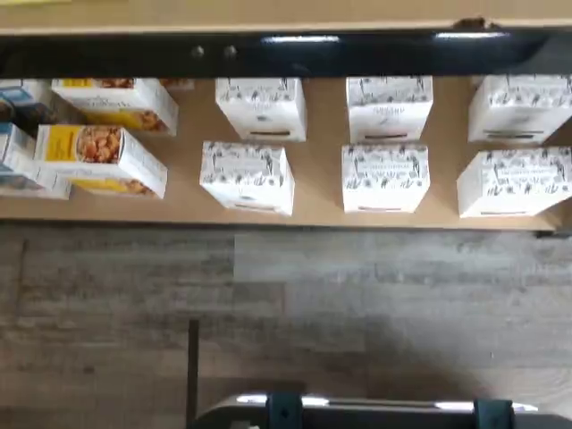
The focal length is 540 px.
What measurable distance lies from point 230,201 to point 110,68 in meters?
0.53

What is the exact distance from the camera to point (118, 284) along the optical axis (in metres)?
1.04

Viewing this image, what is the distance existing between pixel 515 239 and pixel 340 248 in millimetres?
312

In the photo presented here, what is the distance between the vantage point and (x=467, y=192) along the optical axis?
2.762 ft

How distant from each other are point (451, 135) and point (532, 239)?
239mm

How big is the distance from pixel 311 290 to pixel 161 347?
302mm

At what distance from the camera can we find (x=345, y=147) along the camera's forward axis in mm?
782

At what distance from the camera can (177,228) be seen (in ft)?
3.45

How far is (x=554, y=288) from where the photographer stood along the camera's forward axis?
953 mm

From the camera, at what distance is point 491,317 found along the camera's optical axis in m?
0.96

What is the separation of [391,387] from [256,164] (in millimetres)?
469

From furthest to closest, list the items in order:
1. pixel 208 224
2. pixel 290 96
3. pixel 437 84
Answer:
pixel 208 224 > pixel 437 84 > pixel 290 96

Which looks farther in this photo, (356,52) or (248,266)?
(248,266)

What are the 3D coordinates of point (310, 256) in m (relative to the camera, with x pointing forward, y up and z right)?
(1.012, -0.060, 0.032)

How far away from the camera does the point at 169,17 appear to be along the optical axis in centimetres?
31.8

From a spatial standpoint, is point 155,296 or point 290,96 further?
point 155,296

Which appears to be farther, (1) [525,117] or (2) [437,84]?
(2) [437,84]

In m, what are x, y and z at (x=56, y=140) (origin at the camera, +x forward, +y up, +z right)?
(0.807, 0.124, -0.352)

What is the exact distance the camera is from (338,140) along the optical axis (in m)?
0.98

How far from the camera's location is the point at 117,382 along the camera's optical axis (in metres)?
1.01

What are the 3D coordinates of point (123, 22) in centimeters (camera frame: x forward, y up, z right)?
(32.1, 11.9, -10.1)

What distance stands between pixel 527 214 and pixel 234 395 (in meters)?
0.60

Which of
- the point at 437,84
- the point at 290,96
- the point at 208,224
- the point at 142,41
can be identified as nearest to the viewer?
the point at 142,41
